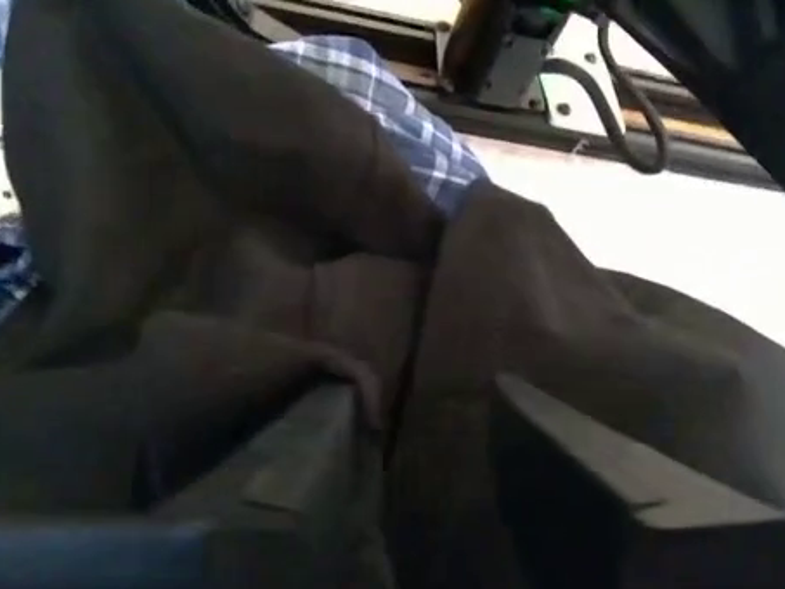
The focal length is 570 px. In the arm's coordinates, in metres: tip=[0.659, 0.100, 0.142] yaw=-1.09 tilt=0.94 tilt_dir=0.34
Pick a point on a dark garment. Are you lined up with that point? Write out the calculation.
Dark garment: pixel (259, 271)
Where the gripper would land, going straight down: (395, 445)
Gap right in the picture ≈ -0.035 m
Gap up in the picture ≈ 0.045 m
Picture right, in the arm's axes = (cos(yaw), sin(yaw)) = (cos(-1.09), sin(-1.09)) = (0.462, -0.887)
Picture up, in the arm's axes = (-sin(yaw), cos(yaw)) = (0.887, 0.462)
Move = gap right · picture right + gap up · picture up = -0.035 · (0.462, -0.887) + 0.045 · (0.887, 0.462) = (0.024, 0.052) m
Goal = tip + move = (0.659, 0.100) + (0.024, 0.052) = (0.683, 0.152) m
Distance to move = √(0.024² + 0.052²) = 0.057 m
Lined up (within 0.02 m)? 0.057 ≥ 0.02, so no
